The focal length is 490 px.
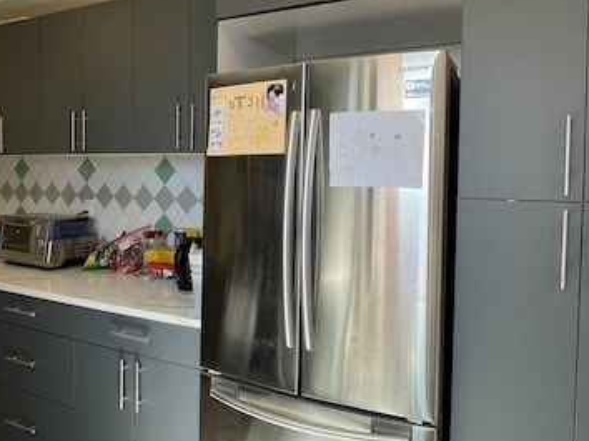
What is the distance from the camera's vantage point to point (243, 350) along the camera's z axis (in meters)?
1.58

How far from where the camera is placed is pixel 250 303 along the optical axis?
1.55 m

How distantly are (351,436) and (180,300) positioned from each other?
97 centimetres

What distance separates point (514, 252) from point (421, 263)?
241 millimetres

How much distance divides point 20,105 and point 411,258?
2.47 m

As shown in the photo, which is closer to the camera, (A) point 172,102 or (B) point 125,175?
(A) point 172,102

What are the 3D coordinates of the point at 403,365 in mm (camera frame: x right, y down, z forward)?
(293, 383, 1331)

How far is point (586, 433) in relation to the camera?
123 centimetres

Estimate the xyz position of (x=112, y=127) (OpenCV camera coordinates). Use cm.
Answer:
(-92, -48, 243)

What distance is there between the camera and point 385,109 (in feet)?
4.24

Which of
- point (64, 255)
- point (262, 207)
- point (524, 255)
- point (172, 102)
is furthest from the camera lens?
point (64, 255)

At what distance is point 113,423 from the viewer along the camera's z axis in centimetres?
206

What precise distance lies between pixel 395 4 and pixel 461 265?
2.79 ft

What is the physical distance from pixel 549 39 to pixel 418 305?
2.50 feet

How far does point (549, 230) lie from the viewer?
1221 mm

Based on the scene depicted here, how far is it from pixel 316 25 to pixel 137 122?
1066 millimetres

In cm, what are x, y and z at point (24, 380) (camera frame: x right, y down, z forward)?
(-124, 72, 231)

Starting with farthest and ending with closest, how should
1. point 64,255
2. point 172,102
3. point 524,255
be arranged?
point 64,255, point 172,102, point 524,255

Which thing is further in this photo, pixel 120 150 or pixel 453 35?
pixel 120 150

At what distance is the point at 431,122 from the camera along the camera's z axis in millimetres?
1254

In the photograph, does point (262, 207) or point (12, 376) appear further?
point (12, 376)

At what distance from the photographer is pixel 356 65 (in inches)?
52.0

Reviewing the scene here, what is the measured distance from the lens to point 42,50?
262cm
